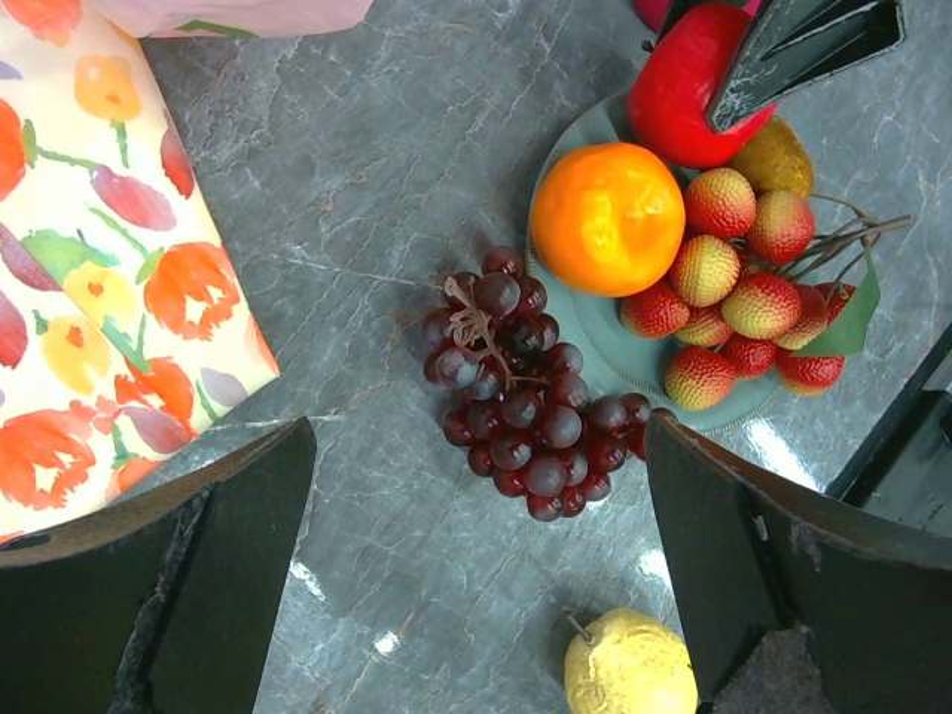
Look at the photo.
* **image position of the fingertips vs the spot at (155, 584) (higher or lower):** higher
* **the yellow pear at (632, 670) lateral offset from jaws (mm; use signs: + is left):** -80
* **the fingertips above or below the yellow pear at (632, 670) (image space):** above
